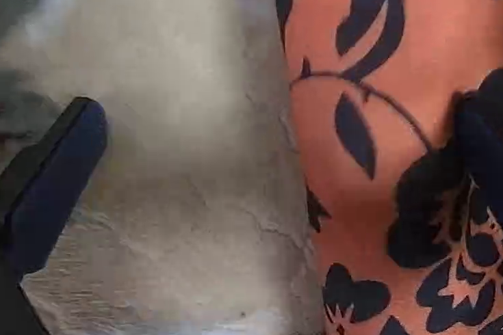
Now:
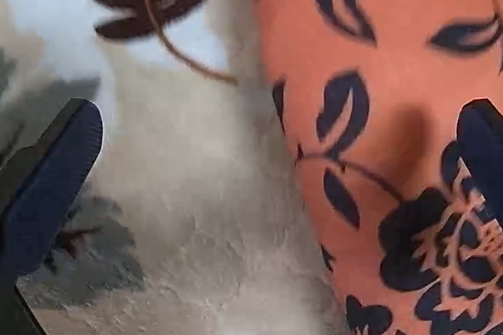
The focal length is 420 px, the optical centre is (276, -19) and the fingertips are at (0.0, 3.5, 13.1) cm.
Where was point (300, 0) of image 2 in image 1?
out of view
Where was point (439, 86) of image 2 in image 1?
[476, 19]
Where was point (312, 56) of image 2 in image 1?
out of view
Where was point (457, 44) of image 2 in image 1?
out of view
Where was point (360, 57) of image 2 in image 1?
out of view
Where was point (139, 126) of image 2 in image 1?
[103, 7]
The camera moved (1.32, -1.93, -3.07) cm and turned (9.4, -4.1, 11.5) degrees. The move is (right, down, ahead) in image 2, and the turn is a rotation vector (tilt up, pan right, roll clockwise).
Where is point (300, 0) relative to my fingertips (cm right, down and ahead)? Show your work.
Match in image 1: out of view, so can't triangulate
Estimated depth ~ 15.0 cm
Right of the camera = (x - centre x) * depth / focal length = (300 - 276) * 15.0 / 420 = 0.9 cm
Down from the camera = (y - centre y) * depth / focal length = (0 - (-19)) * 15.0 / 420 = 0.7 cm
Offset = (right, down, depth) - fingertips = (0.9, 0.7, 15.0) - (0.0, 3.5, 13.1) = (0.9, -2.8, 1.9) cm
Would the fingertips close on that exact spot? no
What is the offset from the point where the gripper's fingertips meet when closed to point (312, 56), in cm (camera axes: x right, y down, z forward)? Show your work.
Match in image 1: out of view, so can't triangulate
Estimated depth ~ 13.9 cm
Right of the camera = (x - centre x) * depth / focal length = (312 - 276) * 13.9 / 420 = 1.2 cm
Down from the camera = (y - centre y) * depth / focal length = (56 - (-19)) * 13.9 / 420 = 2.5 cm
Offset = (right, down, depth) - fingertips = (1.2, 2.5, 13.9) - (0.0, 3.5, 13.1) = (1.2, -1.0, 0.8) cm
Would the fingertips close on that exact spot? maybe
